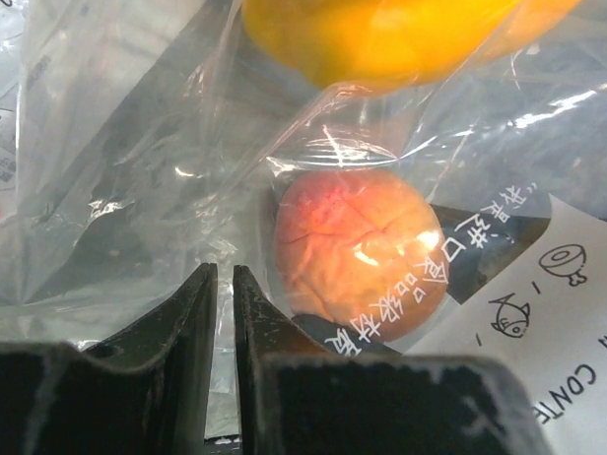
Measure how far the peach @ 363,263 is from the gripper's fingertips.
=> 47 millimetres
